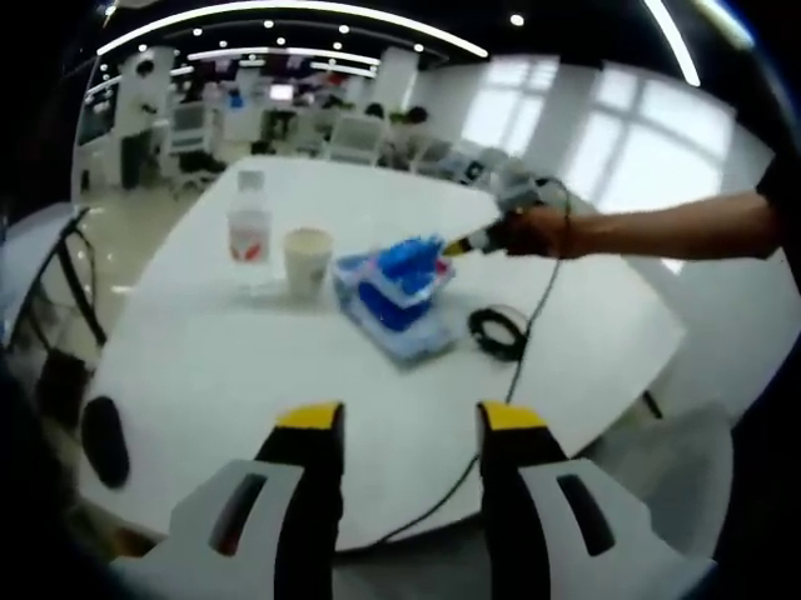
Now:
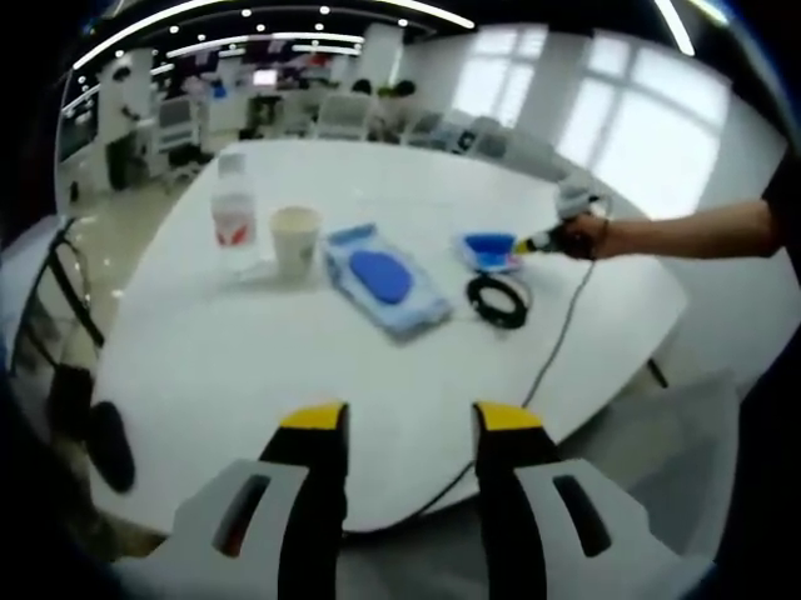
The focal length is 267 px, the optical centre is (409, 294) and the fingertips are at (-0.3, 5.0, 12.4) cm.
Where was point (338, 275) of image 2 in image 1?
[347, 299]
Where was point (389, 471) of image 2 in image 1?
[386, 484]
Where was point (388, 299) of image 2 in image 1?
[394, 326]
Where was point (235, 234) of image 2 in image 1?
[250, 250]
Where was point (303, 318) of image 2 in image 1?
[311, 338]
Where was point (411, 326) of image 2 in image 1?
[414, 354]
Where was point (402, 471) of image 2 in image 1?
[398, 485]
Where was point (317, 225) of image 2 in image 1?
[329, 249]
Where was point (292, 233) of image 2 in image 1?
[305, 255]
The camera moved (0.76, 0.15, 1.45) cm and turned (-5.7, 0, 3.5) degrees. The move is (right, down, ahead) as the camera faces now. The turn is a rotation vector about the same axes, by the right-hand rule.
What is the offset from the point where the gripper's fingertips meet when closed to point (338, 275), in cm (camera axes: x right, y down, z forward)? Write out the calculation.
Match in image 1: (347, 299)
Lens distortion: small
With the camera's turn undone = (347, 299) rotated by (5.7, 0, -3.5) degrees = (346, 276)
Shift in x = 346 - 338 = 8 px, too small to triangulate
Depth ≈ 35.8 cm
Right of the camera ≈ -9.8 cm
Down from the camera ≈ -2.6 cm
From the fingertips = (right, down, depth) - fingertips = (-9.8, -2.6, 35.8) - (-0.3, 5.0, 12.4) = (-9.5, -7.6, 23.4) cm
Is that point where the fingertips would close? no
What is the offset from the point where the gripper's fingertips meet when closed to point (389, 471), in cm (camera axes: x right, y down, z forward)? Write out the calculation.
Match in image 1: (386, 484)
Lens distortion: too large to triangulate
Depth ≈ 19.8 cm
Right of the camera ≈ -1.8 cm
Down from the camera ≈ 15.8 cm
From the fingertips = (right, down, depth) - fingertips = (-1.8, 15.8, 19.8) - (-0.3, 5.0, 12.4) = (-1.5, 10.8, 7.4) cm
Is that point where the fingertips would close? no
